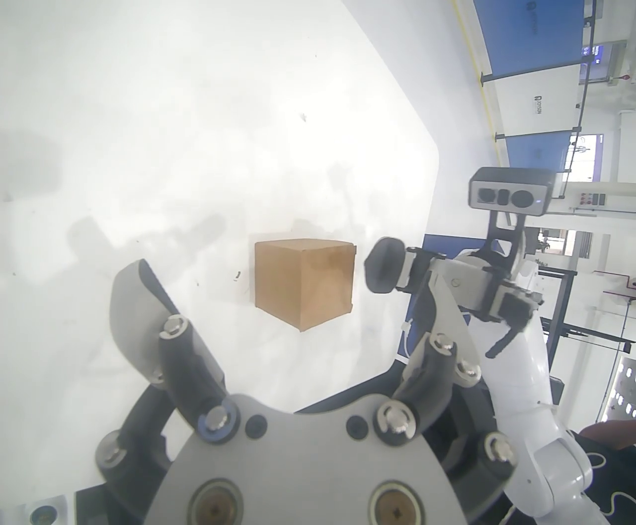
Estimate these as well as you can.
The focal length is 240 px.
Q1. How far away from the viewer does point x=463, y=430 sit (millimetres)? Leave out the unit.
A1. 69

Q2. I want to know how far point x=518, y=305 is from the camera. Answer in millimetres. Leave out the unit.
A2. 164

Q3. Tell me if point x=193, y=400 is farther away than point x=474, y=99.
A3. No

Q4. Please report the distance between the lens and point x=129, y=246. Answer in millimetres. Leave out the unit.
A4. 191

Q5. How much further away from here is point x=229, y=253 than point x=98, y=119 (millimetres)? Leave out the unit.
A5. 92

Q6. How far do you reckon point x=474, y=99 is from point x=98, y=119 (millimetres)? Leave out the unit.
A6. 4045

